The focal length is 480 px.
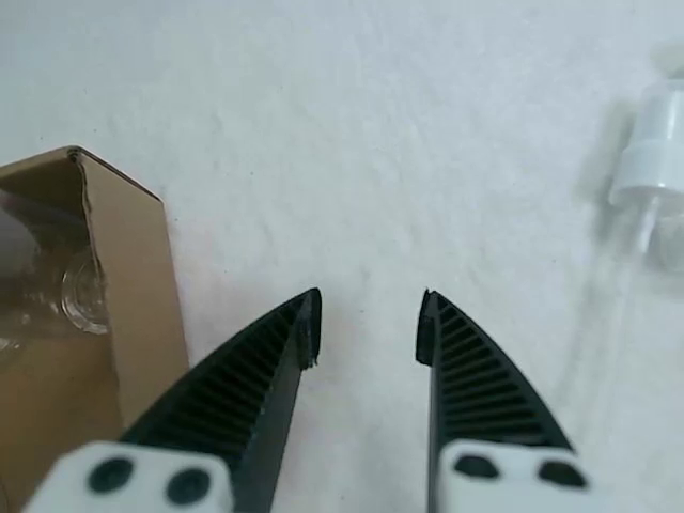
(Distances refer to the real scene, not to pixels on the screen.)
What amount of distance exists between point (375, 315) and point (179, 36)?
0.533ft

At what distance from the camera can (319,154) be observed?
20.2 cm

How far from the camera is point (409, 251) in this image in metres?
0.186

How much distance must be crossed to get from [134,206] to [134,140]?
2.21 inches

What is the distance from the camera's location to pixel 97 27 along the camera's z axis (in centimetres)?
23.8

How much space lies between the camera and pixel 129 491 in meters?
0.071

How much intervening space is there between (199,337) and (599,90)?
185mm

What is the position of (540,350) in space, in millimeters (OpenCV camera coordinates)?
(67, 33, 169)

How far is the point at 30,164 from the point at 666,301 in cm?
21.6

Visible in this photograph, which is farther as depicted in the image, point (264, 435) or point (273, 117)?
point (273, 117)

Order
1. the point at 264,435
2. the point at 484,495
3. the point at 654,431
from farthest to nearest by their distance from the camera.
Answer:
the point at 654,431
the point at 264,435
the point at 484,495

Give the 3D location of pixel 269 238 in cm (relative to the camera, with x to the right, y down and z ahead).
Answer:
(-3.2, -0.7, 19.5)

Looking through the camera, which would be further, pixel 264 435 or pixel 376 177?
pixel 376 177

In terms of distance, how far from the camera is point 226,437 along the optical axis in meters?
0.089

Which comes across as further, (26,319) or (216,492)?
(26,319)

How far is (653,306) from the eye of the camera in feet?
0.551

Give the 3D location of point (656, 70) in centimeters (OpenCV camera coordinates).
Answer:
(12.1, -7.4, 19.0)

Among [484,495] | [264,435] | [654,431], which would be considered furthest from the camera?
[654,431]

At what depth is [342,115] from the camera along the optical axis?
20.5 cm

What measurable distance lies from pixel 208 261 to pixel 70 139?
0.308 feet

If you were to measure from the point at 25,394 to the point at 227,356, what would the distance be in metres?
0.135

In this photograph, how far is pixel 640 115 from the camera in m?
0.178

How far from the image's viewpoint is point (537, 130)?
0.627ft
